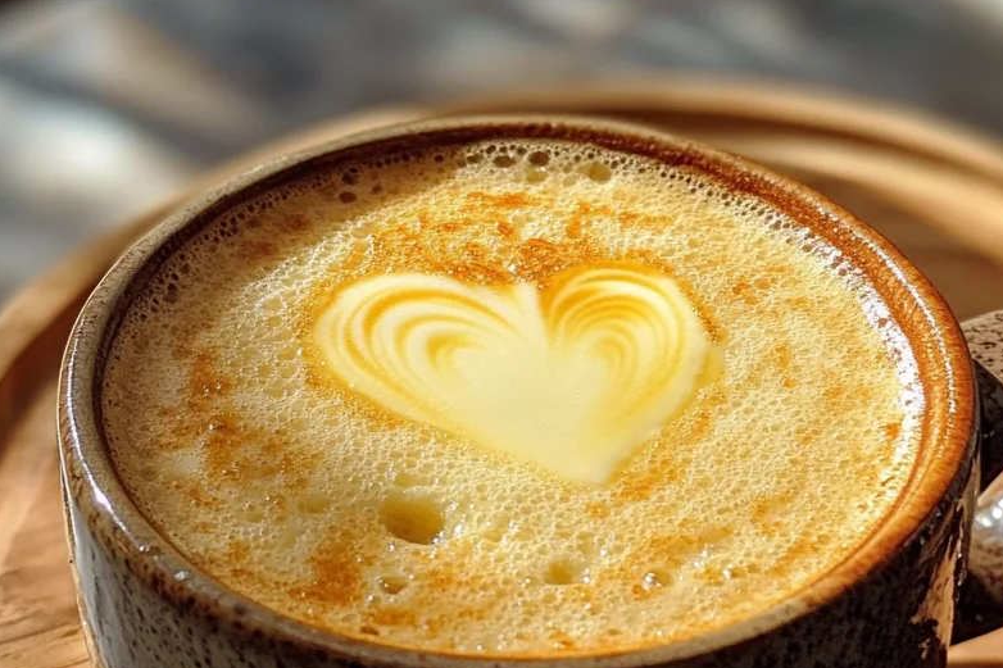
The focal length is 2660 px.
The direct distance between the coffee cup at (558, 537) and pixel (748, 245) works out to 5.8 centimeters.
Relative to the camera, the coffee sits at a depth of 30.7 centimeters.
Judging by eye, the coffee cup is 28.4 centimeters from the camera.
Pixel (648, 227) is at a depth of 32.9 centimeters.
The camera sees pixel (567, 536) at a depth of 28.4 centimeters.
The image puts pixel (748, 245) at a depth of 32.4 centimeters.
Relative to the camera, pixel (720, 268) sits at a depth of 32.1 centimeters.
